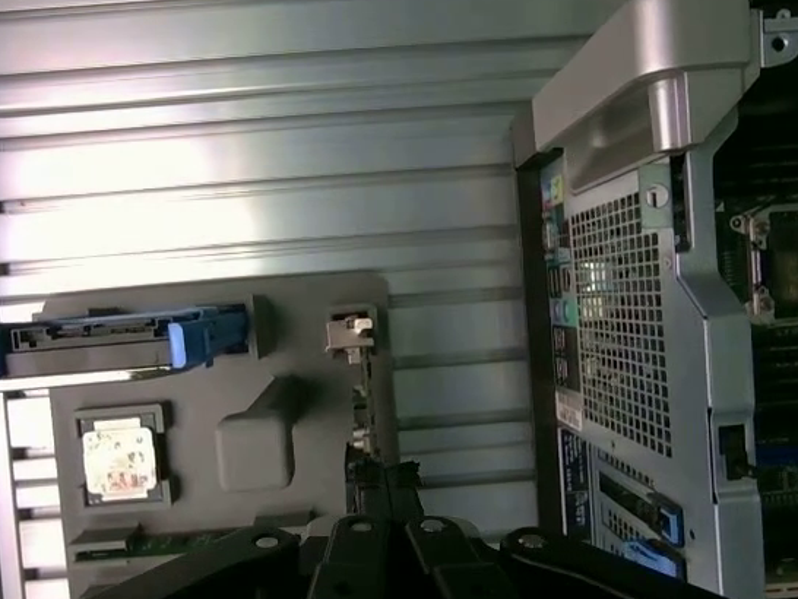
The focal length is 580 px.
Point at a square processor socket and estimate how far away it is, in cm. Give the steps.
Pixel: (122, 437)
Edge pixels: (119, 409), (128, 503)
Size in pixels = √((128 - 119)² + (503 - 409)²) = 94 px
Real size ≈ 5.9 cm
Depth = focal length × real size / size in pixels = 580 × 5.9 / 94 = 36.4 cm
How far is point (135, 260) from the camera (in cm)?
37.0
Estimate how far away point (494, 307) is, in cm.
37.0
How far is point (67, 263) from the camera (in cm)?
37.1
